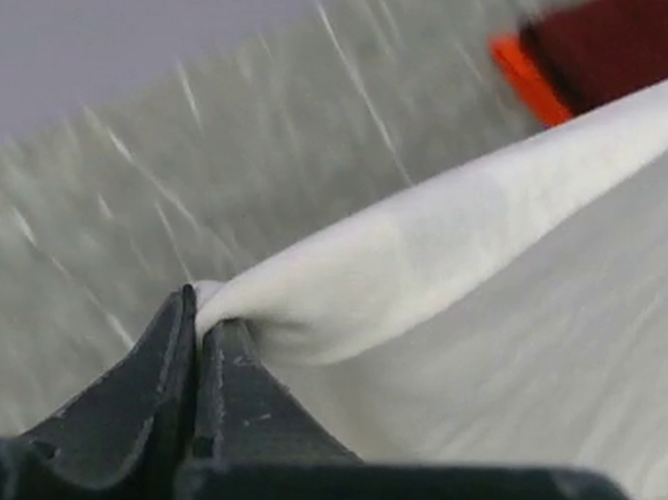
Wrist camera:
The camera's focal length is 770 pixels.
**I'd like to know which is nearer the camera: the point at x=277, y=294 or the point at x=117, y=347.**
The point at x=277, y=294.

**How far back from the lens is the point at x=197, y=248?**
56.3 cm.

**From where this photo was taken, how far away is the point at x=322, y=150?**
62.8 cm.

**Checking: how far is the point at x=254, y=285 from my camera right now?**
13.8 cm.

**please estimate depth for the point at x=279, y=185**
60.4 cm.

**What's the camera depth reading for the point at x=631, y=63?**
69.0 cm.

